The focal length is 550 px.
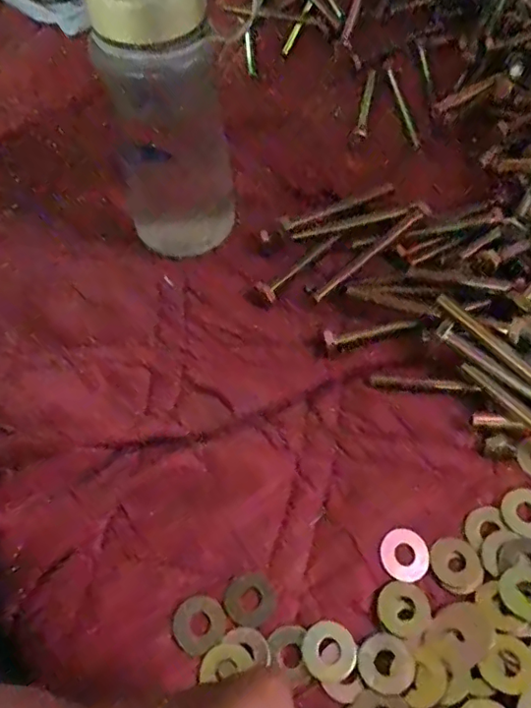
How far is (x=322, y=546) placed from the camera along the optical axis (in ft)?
0.92

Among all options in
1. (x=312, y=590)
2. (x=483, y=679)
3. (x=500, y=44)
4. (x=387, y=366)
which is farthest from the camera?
(x=500, y=44)

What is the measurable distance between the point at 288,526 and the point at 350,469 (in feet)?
0.15

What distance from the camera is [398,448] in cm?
31.0

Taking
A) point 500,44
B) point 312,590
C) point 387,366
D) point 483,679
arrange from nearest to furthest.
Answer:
1. point 483,679
2. point 312,590
3. point 387,366
4. point 500,44

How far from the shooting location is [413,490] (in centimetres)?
29.6

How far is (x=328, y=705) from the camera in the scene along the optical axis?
241mm

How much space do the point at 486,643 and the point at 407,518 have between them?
6.4 centimetres

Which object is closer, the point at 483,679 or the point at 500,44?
the point at 483,679

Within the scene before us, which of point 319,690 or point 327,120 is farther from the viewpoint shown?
point 327,120

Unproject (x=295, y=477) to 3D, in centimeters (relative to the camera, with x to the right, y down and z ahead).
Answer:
(1.6, 6.7, 29.9)

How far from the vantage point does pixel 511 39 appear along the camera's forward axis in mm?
447

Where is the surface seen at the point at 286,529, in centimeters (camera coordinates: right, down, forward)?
(1.1, 9.1, 28.4)

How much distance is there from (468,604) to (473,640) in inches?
0.65

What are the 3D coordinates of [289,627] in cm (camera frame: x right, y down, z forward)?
(1.1, 12.9, 25.9)

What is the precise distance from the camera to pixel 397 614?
0.26 m

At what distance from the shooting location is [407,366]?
33.0 cm

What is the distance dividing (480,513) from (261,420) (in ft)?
0.41

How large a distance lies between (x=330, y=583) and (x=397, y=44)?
47.0 cm

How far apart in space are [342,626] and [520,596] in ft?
0.28

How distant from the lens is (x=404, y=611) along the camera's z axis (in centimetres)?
26.0

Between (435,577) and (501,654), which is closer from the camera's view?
(501,654)

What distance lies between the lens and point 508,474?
11.59 inches
